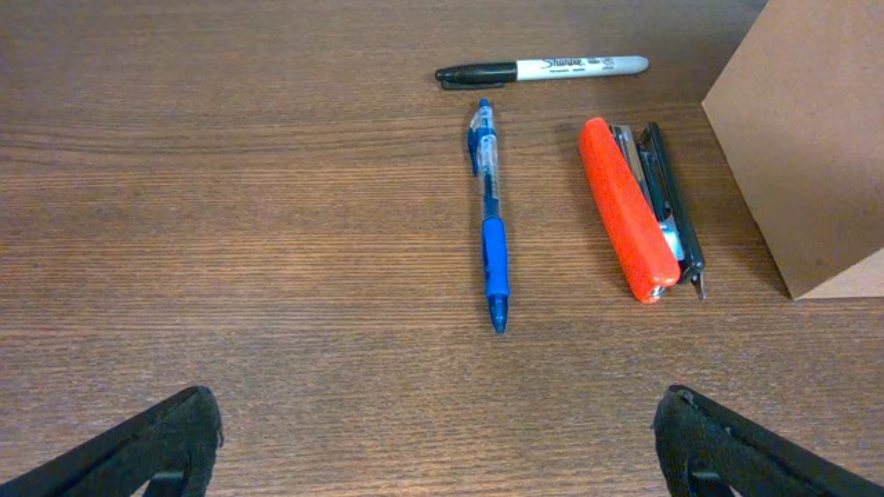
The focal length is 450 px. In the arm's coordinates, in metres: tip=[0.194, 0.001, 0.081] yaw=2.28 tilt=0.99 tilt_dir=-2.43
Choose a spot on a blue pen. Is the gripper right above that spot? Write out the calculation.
Blue pen: pixel (484, 137)
Where the gripper would land: (441, 457)
Offset right in the picture: about 0.021 m
Offset up in the picture: about 0.163 m
Picture right, in the arm's axes = (cos(yaw), sin(yaw)) = (cos(2.28), sin(2.28)) = (-0.651, 0.759)
Picture up, in the arm's axes = (-sin(yaw), cos(yaw)) = (-0.759, -0.651)
Move = offset right * picture right + offset up * picture up = 0.021 * (-0.651, 0.759) + 0.163 * (-0.759, -0.651) = (-0.137, -0.090) m
Target = tip + move = (0.194, 0.001) + (-0.137, -0.090) = (0.057, -0.089) m
Distance to move = sqrt((-0.137)^2 + (-0.090)^2) = 0.164 m
Lined up (within 0.02 m)? 0.164 >= 0.02, so no
